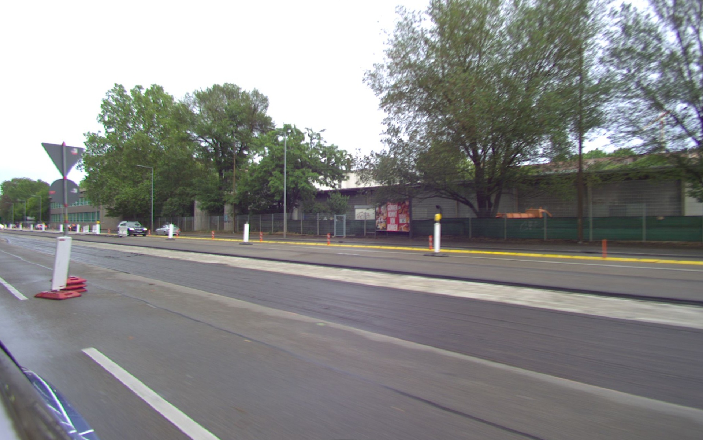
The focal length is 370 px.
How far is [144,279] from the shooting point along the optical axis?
10.9 m

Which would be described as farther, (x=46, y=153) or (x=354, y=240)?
(x=354, y=240)

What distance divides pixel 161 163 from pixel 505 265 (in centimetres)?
7390

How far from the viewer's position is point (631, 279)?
8.11 m

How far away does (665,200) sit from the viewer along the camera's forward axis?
2812 centimetres

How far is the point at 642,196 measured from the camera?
29002mm

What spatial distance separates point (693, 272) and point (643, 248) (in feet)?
40.5

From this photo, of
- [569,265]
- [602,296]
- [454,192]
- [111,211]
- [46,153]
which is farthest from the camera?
[111,211]

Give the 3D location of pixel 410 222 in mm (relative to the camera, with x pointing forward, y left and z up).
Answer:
(30112, -5355, -270)

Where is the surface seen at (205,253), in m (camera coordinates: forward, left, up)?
(17.81, 6.86, -1.66)

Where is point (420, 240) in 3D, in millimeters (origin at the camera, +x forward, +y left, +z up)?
(29613, -6008, -1702)

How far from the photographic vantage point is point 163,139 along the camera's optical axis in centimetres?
6768

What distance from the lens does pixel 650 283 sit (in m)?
7.79

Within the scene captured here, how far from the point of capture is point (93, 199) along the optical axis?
6890 cm

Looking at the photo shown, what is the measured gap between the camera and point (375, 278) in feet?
32.3

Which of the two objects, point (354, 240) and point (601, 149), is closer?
point (601, 149)

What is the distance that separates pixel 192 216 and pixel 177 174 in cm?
1394

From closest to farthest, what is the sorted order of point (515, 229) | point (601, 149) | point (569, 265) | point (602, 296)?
point (602, 296), point (569, 265), point (601, 149), point (515, 229)

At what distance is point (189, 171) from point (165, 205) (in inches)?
290

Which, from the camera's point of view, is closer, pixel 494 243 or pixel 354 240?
pixel 494 243

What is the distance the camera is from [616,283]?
309 inches

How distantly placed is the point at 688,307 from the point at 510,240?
19.9 metres

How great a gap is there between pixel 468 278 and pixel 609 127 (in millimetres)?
17665
